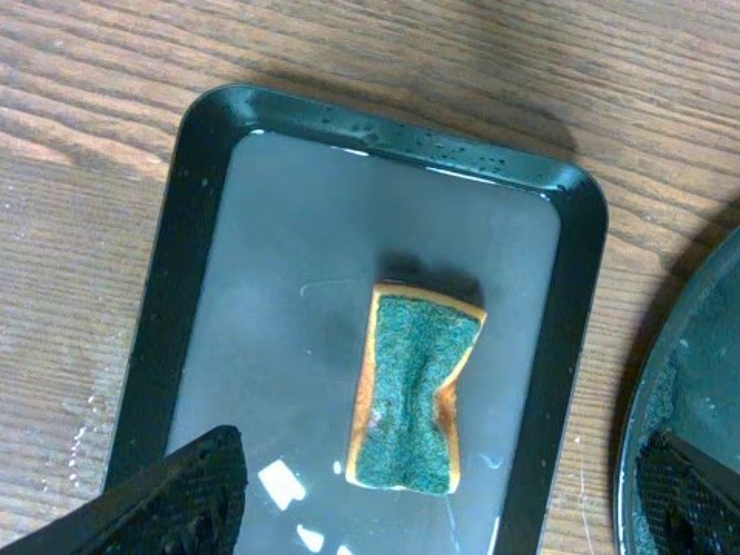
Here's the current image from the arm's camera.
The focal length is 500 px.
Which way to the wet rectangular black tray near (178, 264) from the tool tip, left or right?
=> The wet rectangular black tray near (178, 264)? left.
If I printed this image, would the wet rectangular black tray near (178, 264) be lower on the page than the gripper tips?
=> No.
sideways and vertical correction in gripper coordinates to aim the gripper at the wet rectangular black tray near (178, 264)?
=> It's 11.8 centimetres to the left and 2.1 centimetres down in the gripper's frame.
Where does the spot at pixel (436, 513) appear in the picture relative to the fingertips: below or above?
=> The spot at pixel (436, 513) appears below the fingertips in the picture.
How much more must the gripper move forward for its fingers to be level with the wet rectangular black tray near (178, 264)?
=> Estimated 13.2 centimetres.
